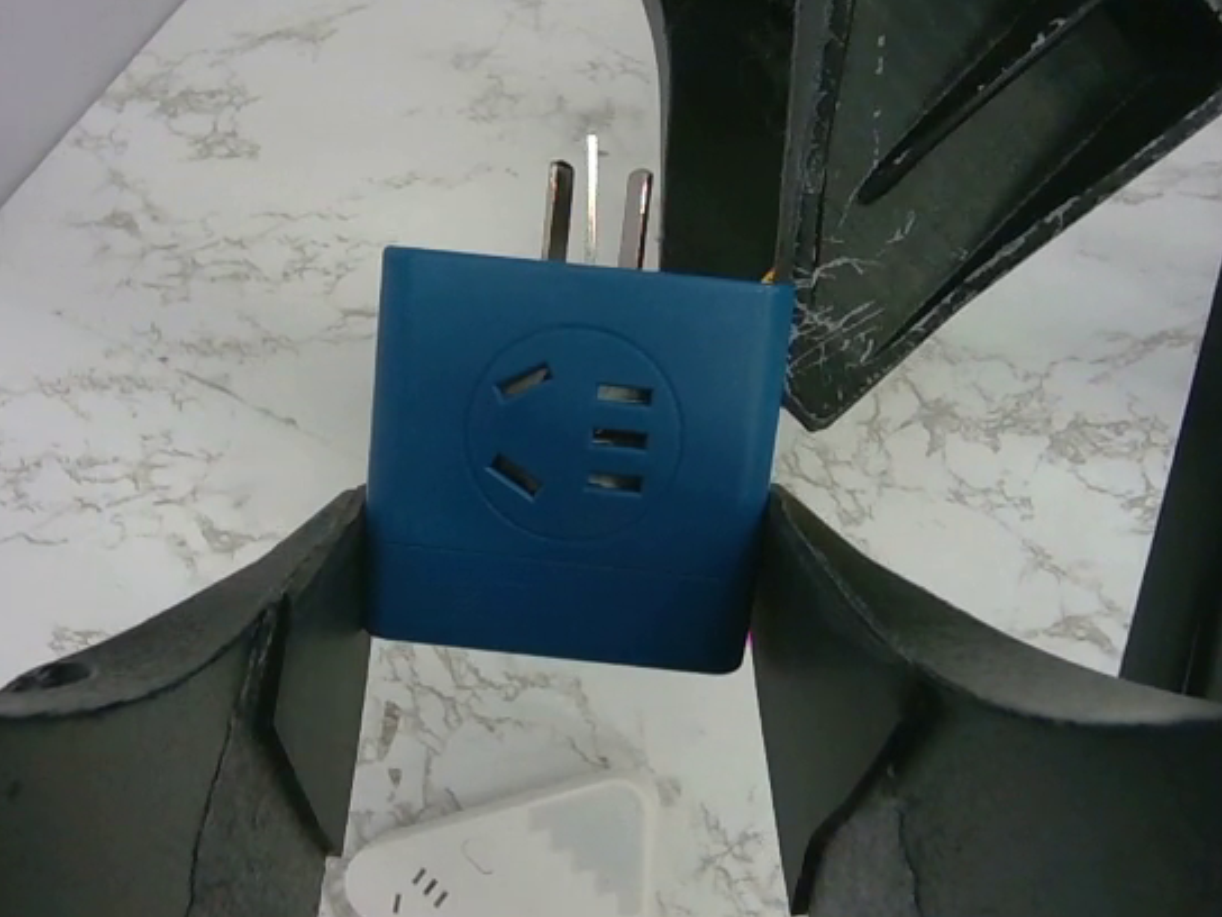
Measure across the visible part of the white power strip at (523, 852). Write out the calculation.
True span ≈ 12.3 cm
Edges: (360, 852), (652, 852)
Apparent span = 652 − 360 = 292 px
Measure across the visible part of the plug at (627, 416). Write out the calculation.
True span ≈ 5.7 cm
Edges: (377, 389), (774, 433)
Apparent span = √((774 − 377)² + (433 − 389)²) = 399 px
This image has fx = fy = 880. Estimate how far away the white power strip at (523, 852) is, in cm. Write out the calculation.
Depth = focal length × true span ÷ apparent span = 880 × 12.3 ÷ 292 = 37.1 cm
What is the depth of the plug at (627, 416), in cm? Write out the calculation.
Depth = focal length × true span ÷ apparent span = 880 × 5.7 ÷ 399 = 12.6 cm
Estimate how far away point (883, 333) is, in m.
0.139
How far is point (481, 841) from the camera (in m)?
0.361
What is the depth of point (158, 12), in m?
0.628
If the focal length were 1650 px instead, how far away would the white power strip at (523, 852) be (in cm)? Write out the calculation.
Depth = focal length × true span ÷ apparent span = 1650 × 12.3 ÷ 292 = 69.5 cm
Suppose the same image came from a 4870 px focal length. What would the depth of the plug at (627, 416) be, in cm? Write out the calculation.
Depth = focal length × true span ÷ apparent span = 4870 × 5.7 ÷ 399 = 69.6 cm
